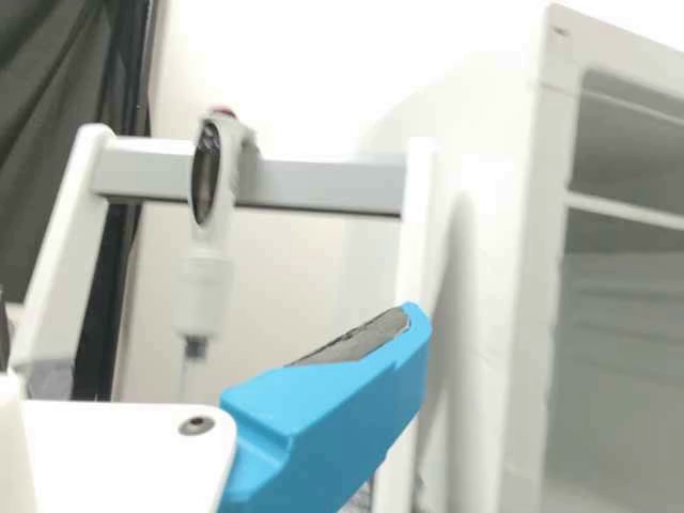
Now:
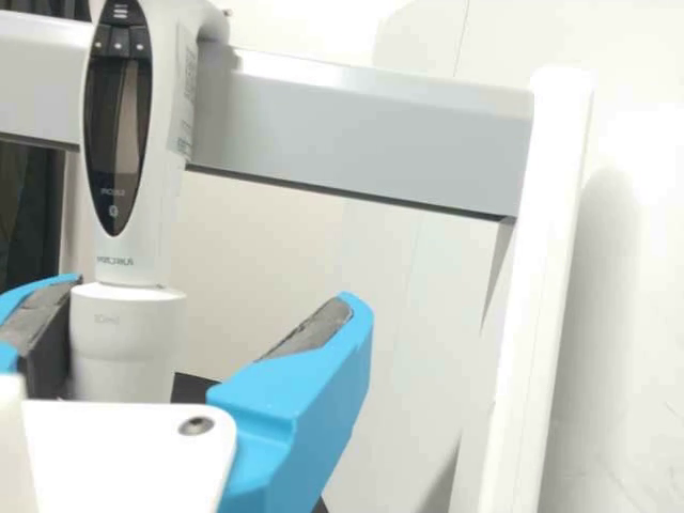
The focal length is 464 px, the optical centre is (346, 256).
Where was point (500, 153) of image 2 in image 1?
[391, 183]
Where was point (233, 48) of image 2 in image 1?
[258, 148]
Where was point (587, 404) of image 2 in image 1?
[465, 321]
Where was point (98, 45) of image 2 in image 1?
[199, 147]
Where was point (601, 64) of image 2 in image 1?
[454, 140]
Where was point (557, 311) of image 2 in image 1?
[423, 254]
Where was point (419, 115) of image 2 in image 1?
[350, 169]
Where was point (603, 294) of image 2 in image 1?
[466, 257]
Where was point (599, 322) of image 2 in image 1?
[466, 273]
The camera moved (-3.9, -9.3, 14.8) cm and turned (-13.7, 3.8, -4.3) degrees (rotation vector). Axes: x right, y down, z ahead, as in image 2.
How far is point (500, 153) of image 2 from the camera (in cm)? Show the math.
Match in image 1: (391, 183)
Lens distortion: small
Without the rotation = (391, 183) rotated by (13.7, -3.8, 4.3) degrees = (372, 66)
Disparity in x = 372 - 500 = -128 px
Pixels from centre = 372 - 346 = 26 px
Depth = (focal length * move right - pixels from centre * move ahead) / disparity = (464 * (-3.9) - 26 * 14.8) / (-128) = (-1809.6 - 384.8) / (-128) = -2194.4 / (-128) = 17.1 cm
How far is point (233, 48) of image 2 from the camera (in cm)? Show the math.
Match in image 1: (258, 148)
Lens distortion: small
Without the rotation = (258, 148) rotated by (13.7, -3.8, 4.3) degrees = (229, 10)
Disparity in y = 10 - 48 = -38 px
Pixels from centre = 10 - 256 = -246 px
Depth = (focal length * move down - pixels from centre * move ahead) / disparity = (464 * (-9.3) - (-246) * 14.8) / (-38) = (-4315.2 - (-3640.8)) / (-38) = -674.4 / (-38) = 17.7 cm
